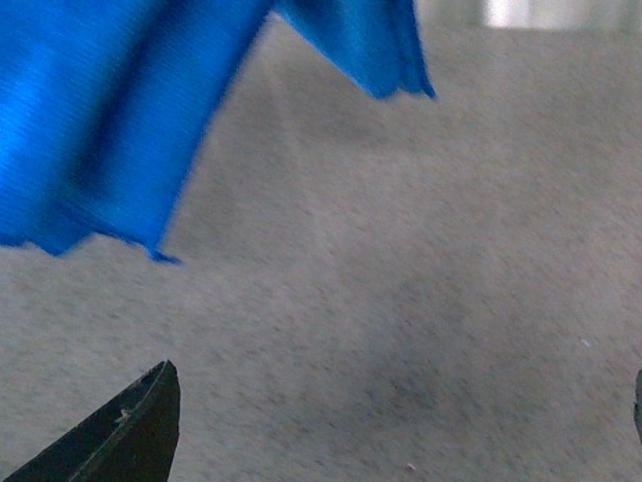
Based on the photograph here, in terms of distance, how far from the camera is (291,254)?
1.483ft

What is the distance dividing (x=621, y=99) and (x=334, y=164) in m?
0.280

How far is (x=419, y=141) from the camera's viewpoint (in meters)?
0.519

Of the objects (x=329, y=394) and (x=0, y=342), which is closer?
(x=329, y=394)

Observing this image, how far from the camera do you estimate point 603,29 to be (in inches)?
23.07

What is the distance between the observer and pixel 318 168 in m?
0.519

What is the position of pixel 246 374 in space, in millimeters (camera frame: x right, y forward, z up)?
(-51, 380, -92)

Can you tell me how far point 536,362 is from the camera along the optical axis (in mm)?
346

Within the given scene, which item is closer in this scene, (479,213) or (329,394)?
(329,394)

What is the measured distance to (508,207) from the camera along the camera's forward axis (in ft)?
1.449

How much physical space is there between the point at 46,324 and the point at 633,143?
0.510 meters

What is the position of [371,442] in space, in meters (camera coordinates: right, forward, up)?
(0.031, 0.331, -0.123)

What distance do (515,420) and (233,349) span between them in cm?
19.7

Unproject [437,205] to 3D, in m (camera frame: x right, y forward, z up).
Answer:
(0.098, 0.458, 0.029)

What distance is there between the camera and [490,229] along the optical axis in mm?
430

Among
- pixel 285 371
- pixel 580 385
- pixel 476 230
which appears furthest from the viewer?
pixel 476 230

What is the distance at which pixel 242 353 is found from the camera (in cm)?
39.2

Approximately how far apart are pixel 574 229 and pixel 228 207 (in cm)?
29.3

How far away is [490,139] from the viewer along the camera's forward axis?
50.3 cm

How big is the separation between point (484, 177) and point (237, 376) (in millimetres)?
263

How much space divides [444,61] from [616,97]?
0.182m

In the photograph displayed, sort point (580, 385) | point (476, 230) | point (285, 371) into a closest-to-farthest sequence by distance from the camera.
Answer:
point (580, 385) < point (285, 371) < point (476, 230)
